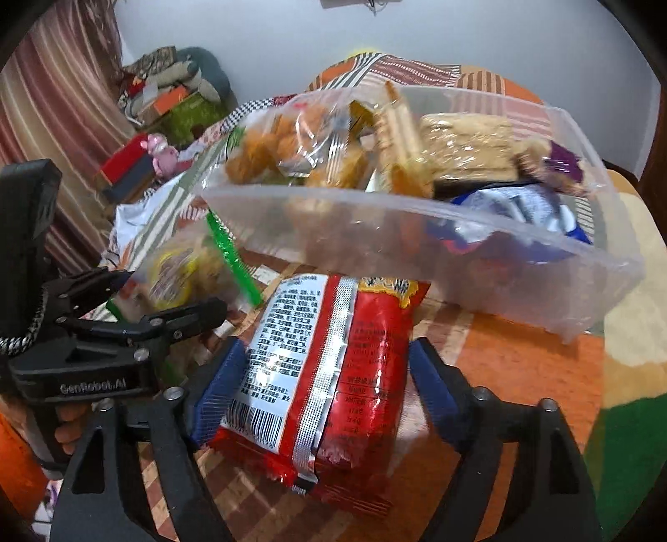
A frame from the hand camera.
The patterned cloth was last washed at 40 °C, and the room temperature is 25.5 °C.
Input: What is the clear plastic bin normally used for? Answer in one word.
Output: Storage
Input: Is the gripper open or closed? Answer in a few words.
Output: Partly open
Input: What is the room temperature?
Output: The room temperature is 25.5 °C.
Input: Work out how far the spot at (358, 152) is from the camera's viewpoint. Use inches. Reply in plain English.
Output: 6.4 inches.
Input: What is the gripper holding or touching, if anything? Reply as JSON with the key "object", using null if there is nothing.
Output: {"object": "red packet with a white label"}
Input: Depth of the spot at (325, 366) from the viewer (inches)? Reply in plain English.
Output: Its depth is about 3.9 inches.
